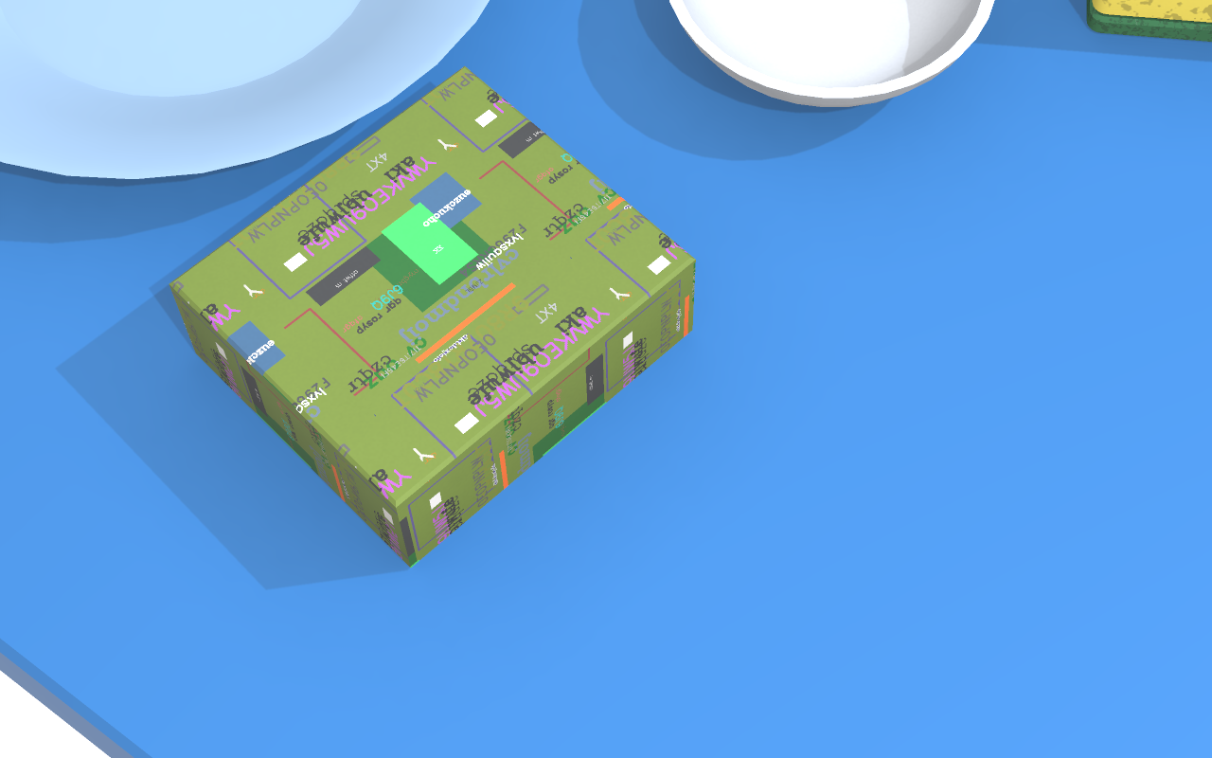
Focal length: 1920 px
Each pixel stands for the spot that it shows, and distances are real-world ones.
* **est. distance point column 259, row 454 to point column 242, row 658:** 1.9 inches.
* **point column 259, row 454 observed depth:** 16.7 inches.
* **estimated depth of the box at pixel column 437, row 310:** 16.0 inches.
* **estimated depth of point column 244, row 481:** 16.5 inches.
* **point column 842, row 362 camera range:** 17.0 inches.
